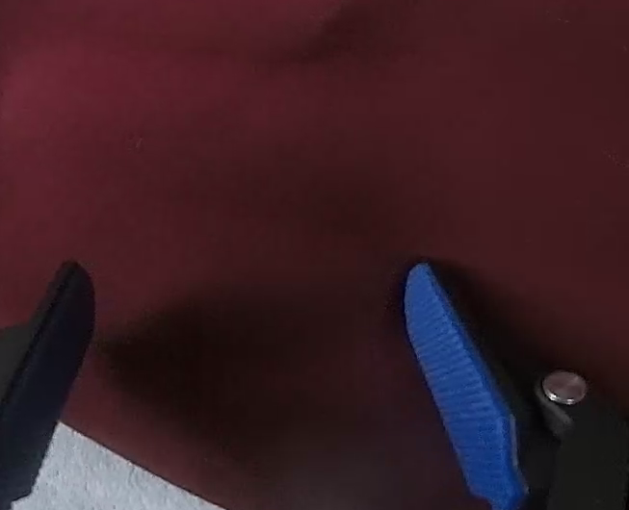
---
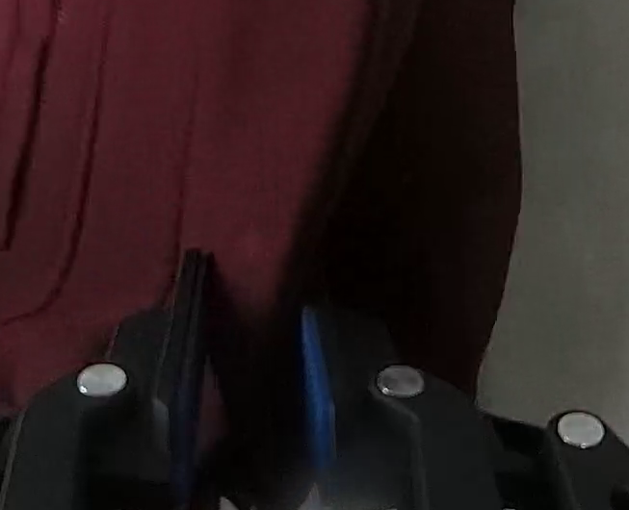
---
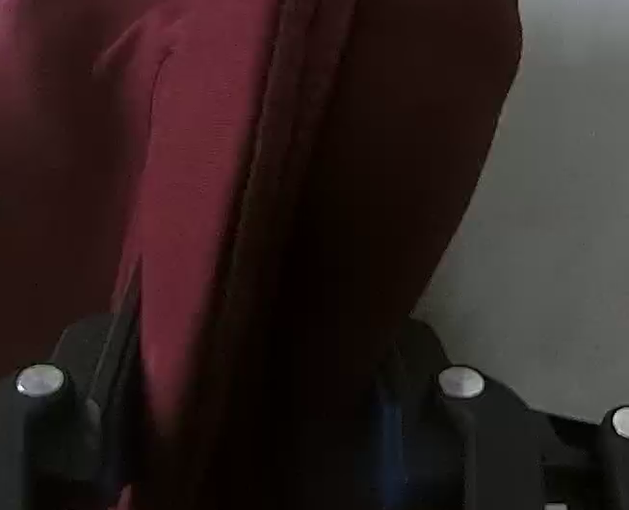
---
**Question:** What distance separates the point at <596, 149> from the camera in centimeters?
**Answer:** 21.2 cm.

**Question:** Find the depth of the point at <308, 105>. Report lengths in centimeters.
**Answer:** 8.7 cm.

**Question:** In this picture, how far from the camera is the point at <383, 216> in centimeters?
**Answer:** 9.6 cm.

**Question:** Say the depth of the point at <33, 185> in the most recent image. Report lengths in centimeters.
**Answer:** 19.4 cm.

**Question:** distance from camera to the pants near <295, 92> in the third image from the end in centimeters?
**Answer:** 13.3 cm.

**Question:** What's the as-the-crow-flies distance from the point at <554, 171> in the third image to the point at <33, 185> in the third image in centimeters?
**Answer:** 19.7 cm.

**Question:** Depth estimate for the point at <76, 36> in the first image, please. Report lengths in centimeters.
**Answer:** 14.6 cm.

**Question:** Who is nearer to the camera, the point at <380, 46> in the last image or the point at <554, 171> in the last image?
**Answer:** The point at <380, 46> in the last image.

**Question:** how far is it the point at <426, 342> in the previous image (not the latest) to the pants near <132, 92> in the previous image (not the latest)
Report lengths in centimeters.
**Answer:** 9.8 cm.

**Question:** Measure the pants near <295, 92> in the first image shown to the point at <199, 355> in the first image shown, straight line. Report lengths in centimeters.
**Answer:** 6.7 cm.

